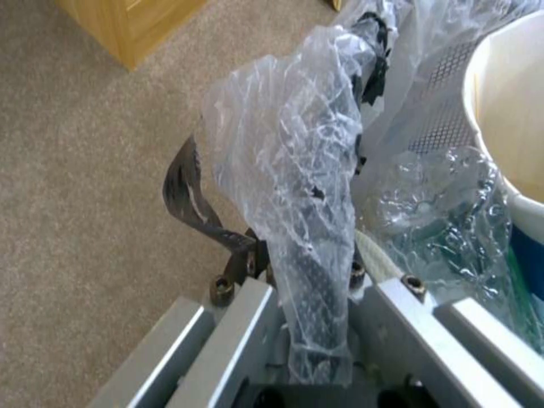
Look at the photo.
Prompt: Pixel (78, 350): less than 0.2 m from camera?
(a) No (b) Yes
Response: a

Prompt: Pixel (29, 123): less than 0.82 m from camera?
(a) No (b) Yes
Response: b

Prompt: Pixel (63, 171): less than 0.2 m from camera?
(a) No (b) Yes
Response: a

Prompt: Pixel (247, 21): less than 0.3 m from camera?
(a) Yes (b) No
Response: b

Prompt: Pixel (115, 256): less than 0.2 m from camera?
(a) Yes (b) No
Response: b

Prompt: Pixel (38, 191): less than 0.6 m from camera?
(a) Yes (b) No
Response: a

